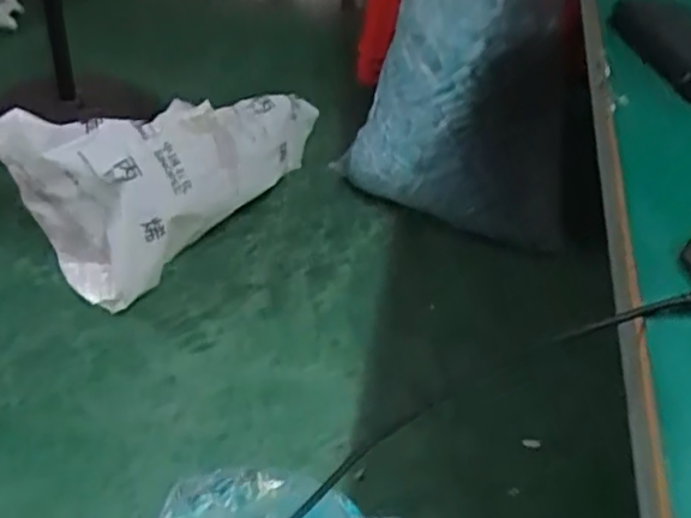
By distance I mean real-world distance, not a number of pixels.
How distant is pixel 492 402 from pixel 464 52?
0.605 m

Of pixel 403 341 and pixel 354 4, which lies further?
pixel 354 4

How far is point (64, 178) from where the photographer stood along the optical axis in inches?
46.62

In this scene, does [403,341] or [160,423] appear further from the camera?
[403,341]

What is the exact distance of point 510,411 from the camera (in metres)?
1.210

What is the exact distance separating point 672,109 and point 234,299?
0.885 meters

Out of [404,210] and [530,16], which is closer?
[530,16]

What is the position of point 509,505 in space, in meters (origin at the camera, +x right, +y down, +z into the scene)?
(0.251, 0.380, 1.152)

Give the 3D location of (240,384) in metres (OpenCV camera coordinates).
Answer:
(-0.175, 0.210, 1.219)

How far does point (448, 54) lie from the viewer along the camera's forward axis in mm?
1312

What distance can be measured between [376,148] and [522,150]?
0.280 metres

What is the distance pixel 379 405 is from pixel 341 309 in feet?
0.759

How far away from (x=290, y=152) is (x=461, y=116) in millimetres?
383

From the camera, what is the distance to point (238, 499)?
2.829 ft

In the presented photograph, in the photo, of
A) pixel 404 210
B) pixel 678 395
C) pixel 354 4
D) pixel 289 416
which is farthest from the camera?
pixel 354 4

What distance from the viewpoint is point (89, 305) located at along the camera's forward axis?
1.317 metres

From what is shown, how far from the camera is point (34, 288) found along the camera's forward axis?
132.7 centimetres

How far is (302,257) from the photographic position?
147.8cm

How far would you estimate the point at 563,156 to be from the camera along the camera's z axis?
4.746 ft

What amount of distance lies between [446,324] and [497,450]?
14.88 inches

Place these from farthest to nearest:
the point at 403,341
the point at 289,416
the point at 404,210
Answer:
the point at 404,210
the point at 403,341
the point at 289,416

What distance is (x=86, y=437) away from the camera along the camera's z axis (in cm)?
112.1

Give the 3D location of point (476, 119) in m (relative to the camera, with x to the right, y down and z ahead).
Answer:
(0.243, -0.260, 1.390)
